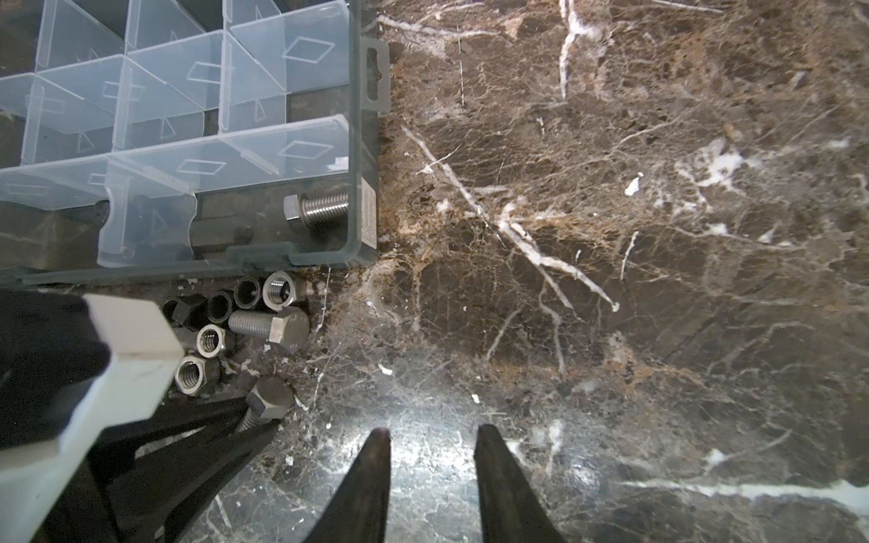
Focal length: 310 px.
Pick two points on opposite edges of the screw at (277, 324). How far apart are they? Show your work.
Physical span ≈ 4.8 cm
Edge pixels: (240, 310), (307, 335)
Apparent span = √((307 − 240)² + (335 − 310)²) = 72 px
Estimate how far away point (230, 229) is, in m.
0.22
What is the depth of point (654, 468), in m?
0.16
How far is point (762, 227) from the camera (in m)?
0.17
